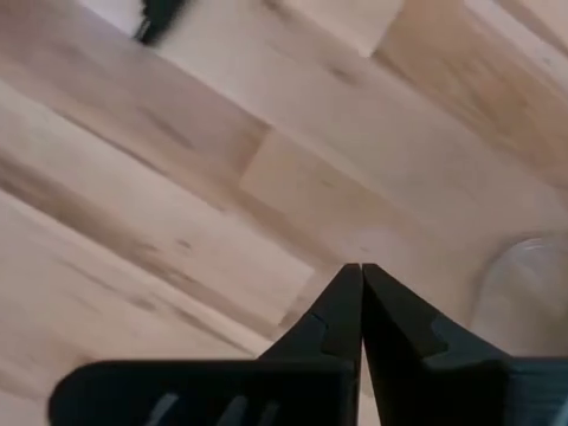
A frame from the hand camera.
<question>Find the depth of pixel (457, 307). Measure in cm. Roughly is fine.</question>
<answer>roughly 17 cm</answer>
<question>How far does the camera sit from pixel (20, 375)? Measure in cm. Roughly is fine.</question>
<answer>roughly 21 cm</answer>
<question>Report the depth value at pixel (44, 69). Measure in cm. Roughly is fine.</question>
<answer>roughly 17 cm</answer>
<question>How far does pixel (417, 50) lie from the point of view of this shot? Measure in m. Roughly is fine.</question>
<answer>roughly 0.15 m</answer>
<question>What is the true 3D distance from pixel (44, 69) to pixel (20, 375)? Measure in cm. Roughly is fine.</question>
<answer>roughly 15 cm</answer>
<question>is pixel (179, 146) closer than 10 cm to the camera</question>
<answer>no</answer>
